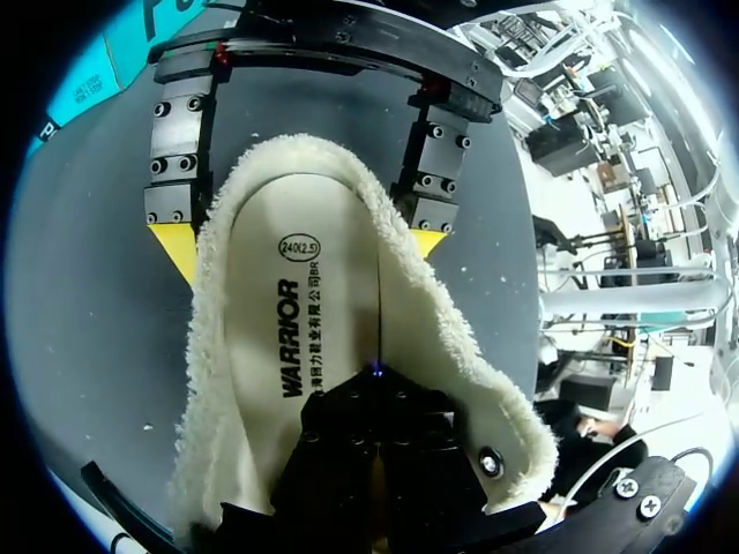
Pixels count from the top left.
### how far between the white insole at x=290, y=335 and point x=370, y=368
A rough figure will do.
Approx. 4 centimeters.

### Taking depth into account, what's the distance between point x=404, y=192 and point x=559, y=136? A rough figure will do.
Approx. 207 centimeters.

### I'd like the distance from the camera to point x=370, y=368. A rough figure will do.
Approx. 10 centimeters.

